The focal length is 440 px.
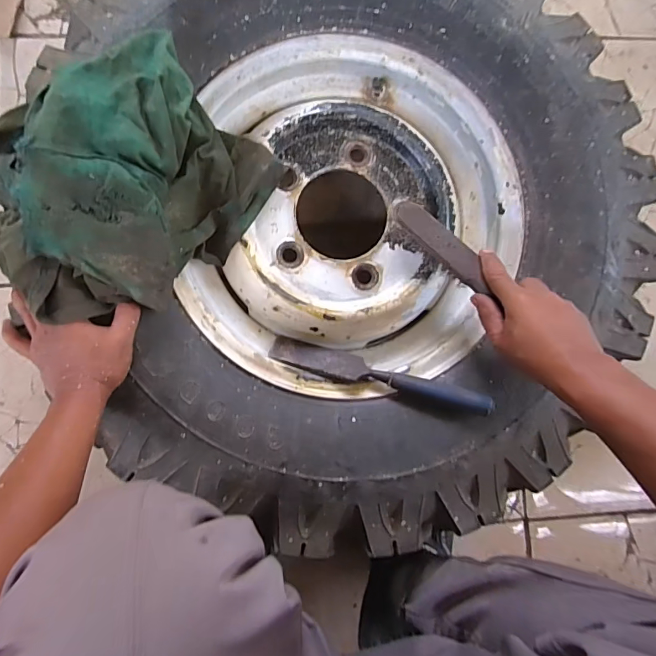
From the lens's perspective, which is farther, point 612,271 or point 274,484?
point 612,271

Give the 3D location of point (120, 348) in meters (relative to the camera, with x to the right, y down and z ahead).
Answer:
(-0.205, 0.019, 0.413)

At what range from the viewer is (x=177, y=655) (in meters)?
0.197

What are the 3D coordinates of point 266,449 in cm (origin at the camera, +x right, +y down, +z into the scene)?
(-6.7, 12.6, 46.5)

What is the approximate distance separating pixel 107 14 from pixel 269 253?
12.93 inches

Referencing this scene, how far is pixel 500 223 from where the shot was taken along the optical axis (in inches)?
22.29

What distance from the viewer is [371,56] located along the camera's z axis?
0.538 m

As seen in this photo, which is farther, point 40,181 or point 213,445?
point 213,445

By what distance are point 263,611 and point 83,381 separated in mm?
268

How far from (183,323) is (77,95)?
0.246 meters

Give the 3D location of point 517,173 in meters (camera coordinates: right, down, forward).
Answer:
(0.231, -0.193, 0.555)

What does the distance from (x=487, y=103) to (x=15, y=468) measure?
0.628 m

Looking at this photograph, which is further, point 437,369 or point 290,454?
point 437,369

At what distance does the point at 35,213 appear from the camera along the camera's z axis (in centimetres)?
36.4

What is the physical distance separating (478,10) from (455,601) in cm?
65.9

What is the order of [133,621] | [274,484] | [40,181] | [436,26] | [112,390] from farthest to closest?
1. [436,26]
2. [274,484]
3. [112,390]
4. [40,181]
5. [133,621]

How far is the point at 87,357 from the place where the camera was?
15.62 inches

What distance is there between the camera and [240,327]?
0.531 meters

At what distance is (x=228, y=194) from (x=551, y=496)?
2.344 feet

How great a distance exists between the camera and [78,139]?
380 millimetres

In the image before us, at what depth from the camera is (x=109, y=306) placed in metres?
0.424

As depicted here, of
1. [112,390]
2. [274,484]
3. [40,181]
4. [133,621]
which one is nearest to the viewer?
[133,621]

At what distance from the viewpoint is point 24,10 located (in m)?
0.617
